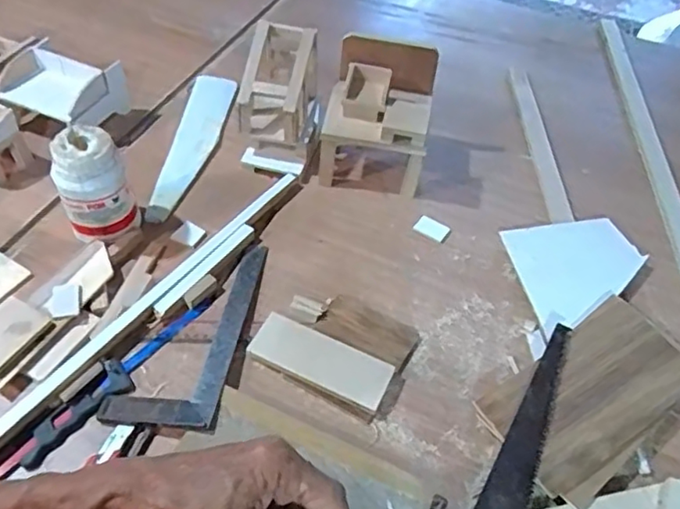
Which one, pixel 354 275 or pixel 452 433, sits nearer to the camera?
pixel 452 433

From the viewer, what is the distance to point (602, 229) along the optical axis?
0.78 meters

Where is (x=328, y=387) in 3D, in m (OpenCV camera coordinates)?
(-0.012, 0.136, 0.621)

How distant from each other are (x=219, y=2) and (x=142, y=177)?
45.7 centimetres

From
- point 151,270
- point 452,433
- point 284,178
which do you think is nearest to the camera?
point 452,433

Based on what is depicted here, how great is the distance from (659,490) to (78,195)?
654 mm

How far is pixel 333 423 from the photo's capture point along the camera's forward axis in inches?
23.95

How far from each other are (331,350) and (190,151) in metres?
0.37

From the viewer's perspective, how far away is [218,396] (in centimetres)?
59.7

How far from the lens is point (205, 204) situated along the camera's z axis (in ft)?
2.63

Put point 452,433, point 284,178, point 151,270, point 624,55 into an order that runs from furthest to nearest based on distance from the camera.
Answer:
point 624,55 > point 284,178 > point 151,270 > point 452,433

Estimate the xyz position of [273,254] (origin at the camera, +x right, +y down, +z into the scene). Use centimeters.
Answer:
(-8.2, 0.0, 74.5)

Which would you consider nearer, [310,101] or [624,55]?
[310,101]

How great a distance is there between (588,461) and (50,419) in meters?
0.51

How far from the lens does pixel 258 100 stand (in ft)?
2.73

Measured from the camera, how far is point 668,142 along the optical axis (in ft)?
3.04

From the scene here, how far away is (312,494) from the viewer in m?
0.34

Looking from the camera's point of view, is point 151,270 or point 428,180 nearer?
point 151,270

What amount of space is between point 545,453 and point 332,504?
30.5 cm

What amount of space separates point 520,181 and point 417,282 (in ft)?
0.79

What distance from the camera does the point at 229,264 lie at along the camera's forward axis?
28.39 inches

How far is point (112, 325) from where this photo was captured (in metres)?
0.64

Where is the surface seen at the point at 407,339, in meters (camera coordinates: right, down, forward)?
(0.075, 0.094, 0.675)
